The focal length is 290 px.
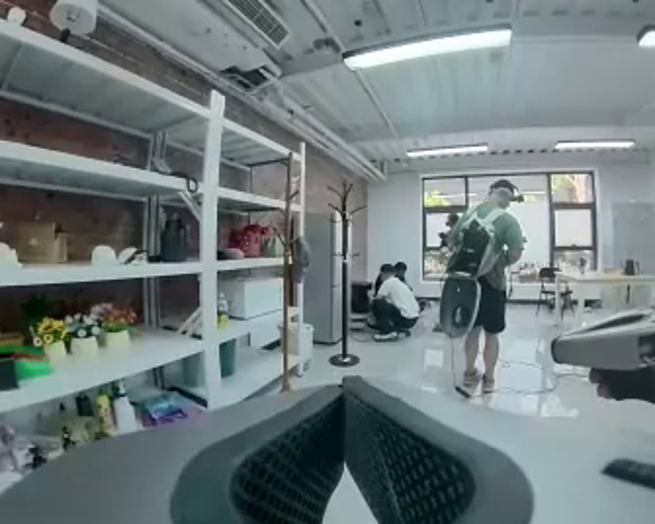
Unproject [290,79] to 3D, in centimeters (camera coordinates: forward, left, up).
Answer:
(245.7, 36.3, 169.5)

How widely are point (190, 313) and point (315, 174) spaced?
2.622 m

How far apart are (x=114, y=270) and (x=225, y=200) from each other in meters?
1.058

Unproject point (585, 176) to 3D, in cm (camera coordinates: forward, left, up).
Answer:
(462.0, -522.0, 168.1)

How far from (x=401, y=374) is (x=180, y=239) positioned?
2080 mm

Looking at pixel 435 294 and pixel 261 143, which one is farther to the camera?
pixel 435 294

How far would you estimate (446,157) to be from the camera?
5.506 meters

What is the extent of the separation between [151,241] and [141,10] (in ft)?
4.811

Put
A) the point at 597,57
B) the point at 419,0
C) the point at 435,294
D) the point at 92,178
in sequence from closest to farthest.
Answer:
the point at 92,178 → the point at 419,0 → the point at 597,57 → the point at 435,294

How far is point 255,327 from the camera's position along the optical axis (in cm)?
194.9

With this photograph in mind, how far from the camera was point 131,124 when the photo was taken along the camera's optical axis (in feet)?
5.035

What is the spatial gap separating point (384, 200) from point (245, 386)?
15.575ft

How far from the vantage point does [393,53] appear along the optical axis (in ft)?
5.757

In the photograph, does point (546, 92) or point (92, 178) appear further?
point (546, 92)

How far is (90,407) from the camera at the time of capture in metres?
1.235

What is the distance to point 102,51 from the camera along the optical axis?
134.7 centimetres

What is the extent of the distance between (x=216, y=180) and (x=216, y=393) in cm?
121.3

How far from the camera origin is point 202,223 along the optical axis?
150.4 cm

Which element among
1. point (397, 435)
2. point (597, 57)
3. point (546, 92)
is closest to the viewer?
point (397, 435)

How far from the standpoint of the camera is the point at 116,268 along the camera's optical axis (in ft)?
3.536

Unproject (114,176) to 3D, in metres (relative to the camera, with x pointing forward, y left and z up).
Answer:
(1.066, 0.893, 0.343)

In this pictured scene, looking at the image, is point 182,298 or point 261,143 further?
point 182,298

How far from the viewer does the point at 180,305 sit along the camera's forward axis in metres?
2.123
